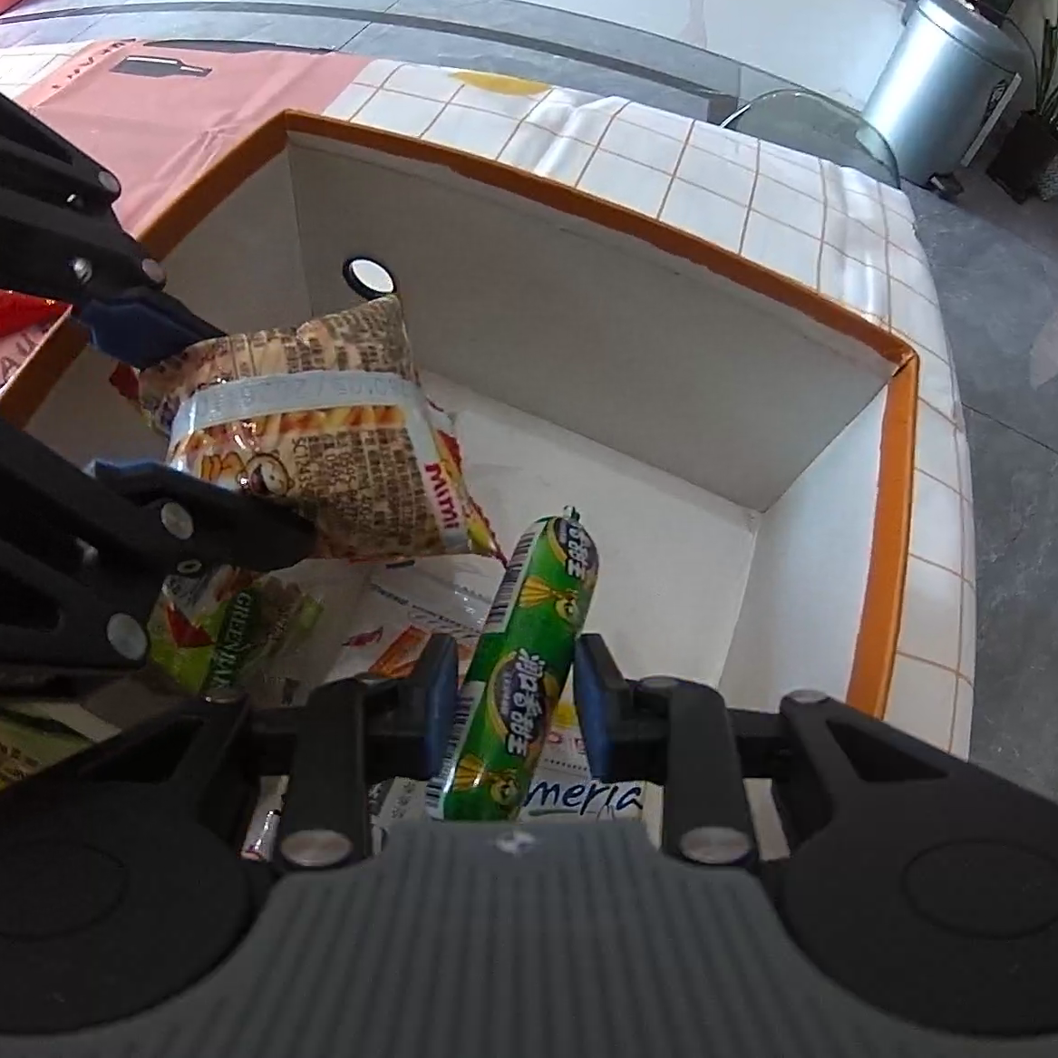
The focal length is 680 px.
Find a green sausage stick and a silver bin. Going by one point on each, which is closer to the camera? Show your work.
Green sausage stick: pixel (528, 657), depth ≈ 14.1 cm
Silver bin: pixel (940, 75), depth ≈ 95.0 cm
Comparison: 14.1 < 95.0
Closer: green sausage stick
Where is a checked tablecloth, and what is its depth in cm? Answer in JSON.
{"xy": [752, 179], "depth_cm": 36.0}
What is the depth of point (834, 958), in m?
0.04
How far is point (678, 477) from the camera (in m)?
0.26
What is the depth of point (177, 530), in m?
0.11
